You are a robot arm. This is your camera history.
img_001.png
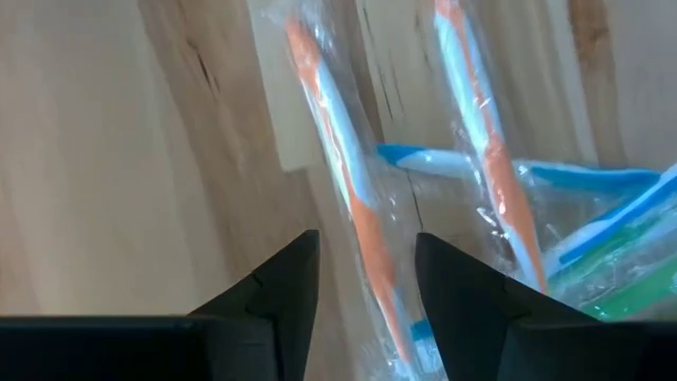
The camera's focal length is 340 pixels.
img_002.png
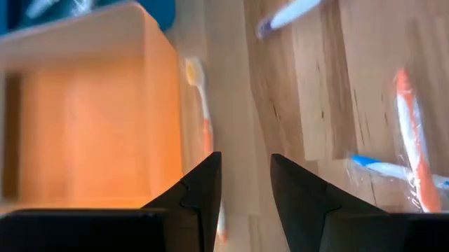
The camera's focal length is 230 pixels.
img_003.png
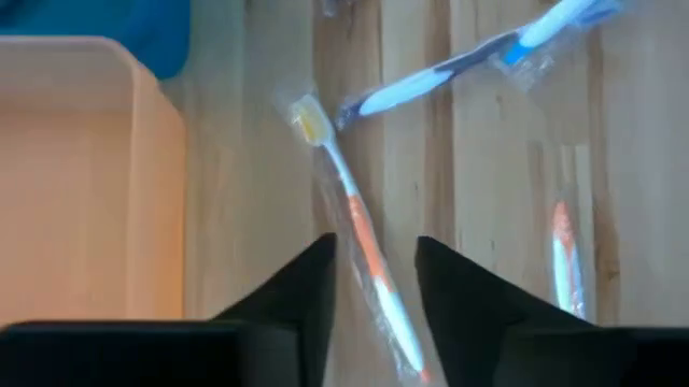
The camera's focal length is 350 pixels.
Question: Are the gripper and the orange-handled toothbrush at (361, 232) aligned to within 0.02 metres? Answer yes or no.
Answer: no

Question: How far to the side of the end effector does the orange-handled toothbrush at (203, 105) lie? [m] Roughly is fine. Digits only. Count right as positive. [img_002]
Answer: -0.03

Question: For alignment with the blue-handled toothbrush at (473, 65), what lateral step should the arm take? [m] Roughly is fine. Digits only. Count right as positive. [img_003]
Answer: 0.07

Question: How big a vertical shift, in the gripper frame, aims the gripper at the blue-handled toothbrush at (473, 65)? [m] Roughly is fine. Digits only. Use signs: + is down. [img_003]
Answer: -0.06

